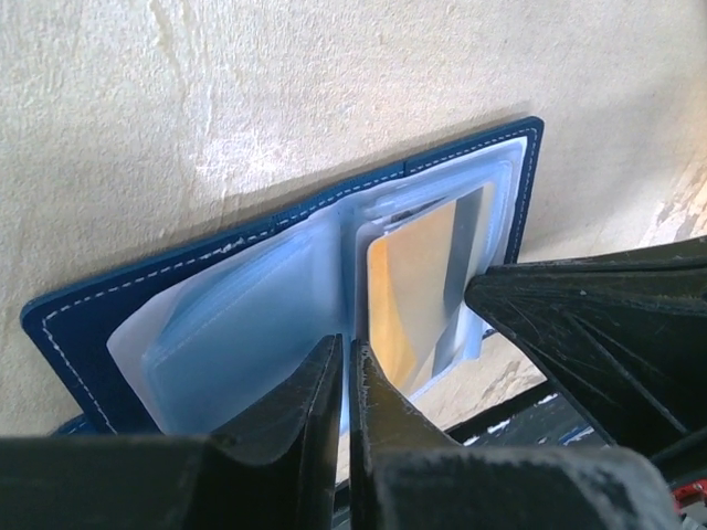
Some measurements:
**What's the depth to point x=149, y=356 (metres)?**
I'd estimate 0.123 m.

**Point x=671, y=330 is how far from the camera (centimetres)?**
13.4 cm from the camera.

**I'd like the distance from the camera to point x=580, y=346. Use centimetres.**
Roughly 15.5 cm from the viewpoint.

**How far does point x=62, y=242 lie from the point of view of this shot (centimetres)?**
I'd estimate 10.6 cm.

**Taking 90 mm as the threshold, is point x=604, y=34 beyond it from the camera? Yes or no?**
yes

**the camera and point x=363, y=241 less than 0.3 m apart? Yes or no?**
yes

